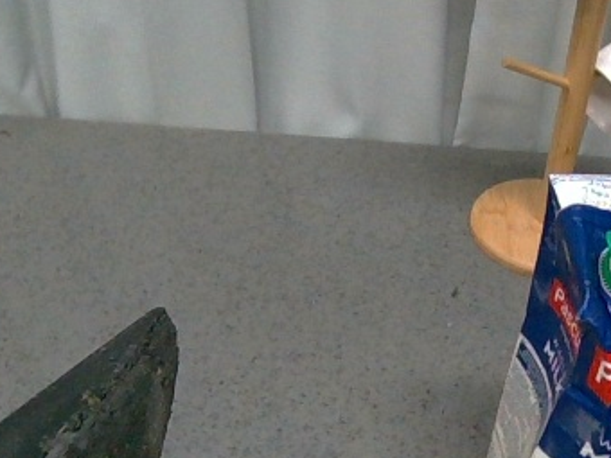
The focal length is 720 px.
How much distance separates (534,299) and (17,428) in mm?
267

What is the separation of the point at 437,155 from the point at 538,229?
0.15m

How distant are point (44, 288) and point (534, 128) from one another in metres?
0.45

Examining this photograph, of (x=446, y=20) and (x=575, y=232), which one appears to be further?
(x=446, y=20)

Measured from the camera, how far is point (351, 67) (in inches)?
26.48

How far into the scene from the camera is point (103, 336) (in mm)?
500

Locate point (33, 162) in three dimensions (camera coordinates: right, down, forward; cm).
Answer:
(-24.3, -6.1, 68.4)

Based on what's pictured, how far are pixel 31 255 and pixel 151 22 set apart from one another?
0.24m

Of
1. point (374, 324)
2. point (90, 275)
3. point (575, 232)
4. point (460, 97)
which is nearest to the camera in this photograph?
point (575, 232)

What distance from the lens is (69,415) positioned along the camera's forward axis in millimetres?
79

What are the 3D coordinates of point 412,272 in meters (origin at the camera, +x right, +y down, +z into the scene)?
(0.082, 0.033, 0.542)

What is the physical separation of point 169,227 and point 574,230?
40.0cm

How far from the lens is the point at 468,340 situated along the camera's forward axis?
0.48 metres

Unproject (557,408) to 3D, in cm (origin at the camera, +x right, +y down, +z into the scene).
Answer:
(9.8, 7.0, 26.9)

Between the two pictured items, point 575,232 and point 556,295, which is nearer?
point 575,232

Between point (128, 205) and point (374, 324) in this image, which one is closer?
point (374, 324)

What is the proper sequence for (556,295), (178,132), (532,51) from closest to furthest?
(556,295) < (532,51) < (178,132)

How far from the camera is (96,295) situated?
535 mm

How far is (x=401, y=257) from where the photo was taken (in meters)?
0.56

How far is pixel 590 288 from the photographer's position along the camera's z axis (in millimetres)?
242

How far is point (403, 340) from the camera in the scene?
0.48m

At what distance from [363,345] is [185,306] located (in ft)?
0.42

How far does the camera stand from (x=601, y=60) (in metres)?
0.49
